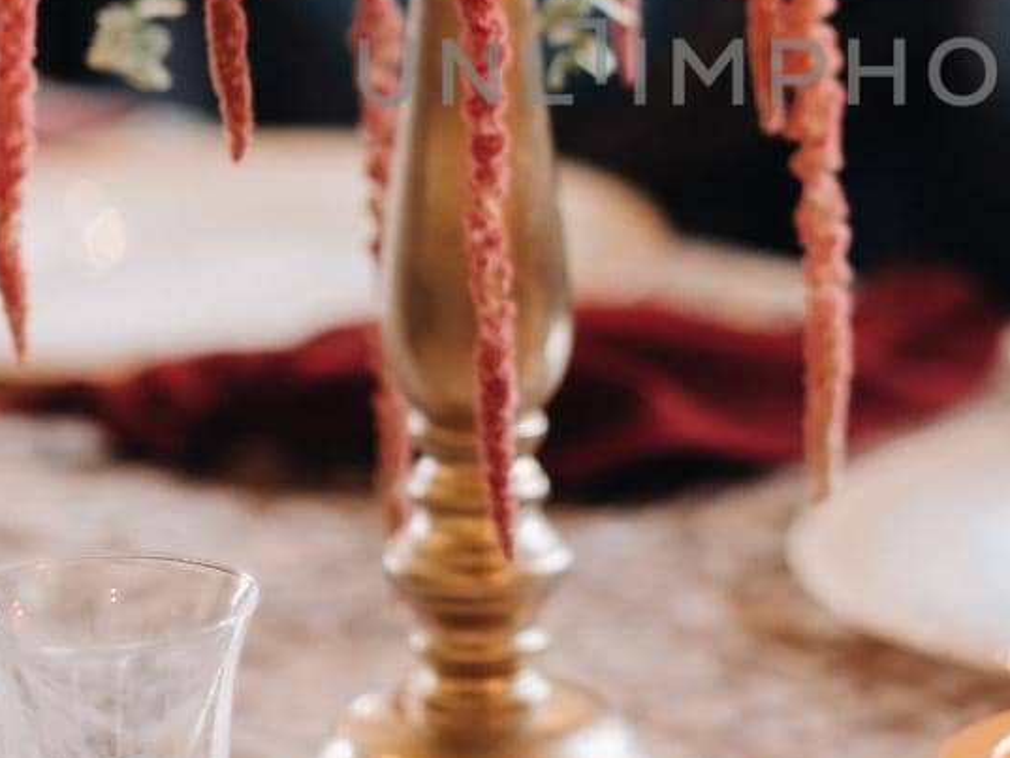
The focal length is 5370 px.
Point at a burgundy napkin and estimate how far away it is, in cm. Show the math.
Location: (602, 403)
Endpoints: (25, 403), (990, 358)
Apparent size = √((990 − 25)² + (403 − 358)²) = 966 px
Physical size ≈ 31.0 cm
Depth = focal length × physical size / apparent size = 5370 × 31.0 / 966 = 172.3 cm
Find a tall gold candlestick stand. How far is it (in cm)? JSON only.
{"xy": [476, 719], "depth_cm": 138.1}
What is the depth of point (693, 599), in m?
1.599
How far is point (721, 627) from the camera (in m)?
1.575
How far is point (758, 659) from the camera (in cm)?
154.9
